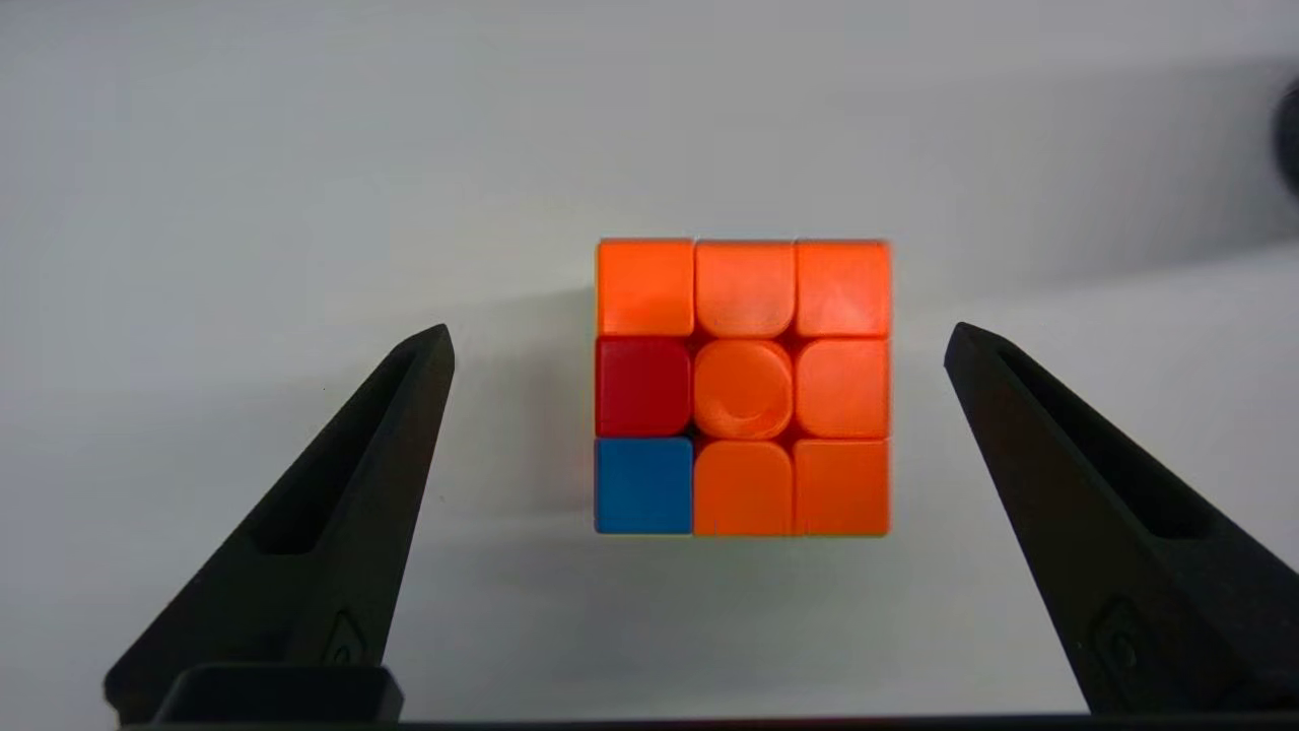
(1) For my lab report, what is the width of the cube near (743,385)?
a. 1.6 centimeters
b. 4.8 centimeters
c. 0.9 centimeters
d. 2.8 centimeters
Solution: b
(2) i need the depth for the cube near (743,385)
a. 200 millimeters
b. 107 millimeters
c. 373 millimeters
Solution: b
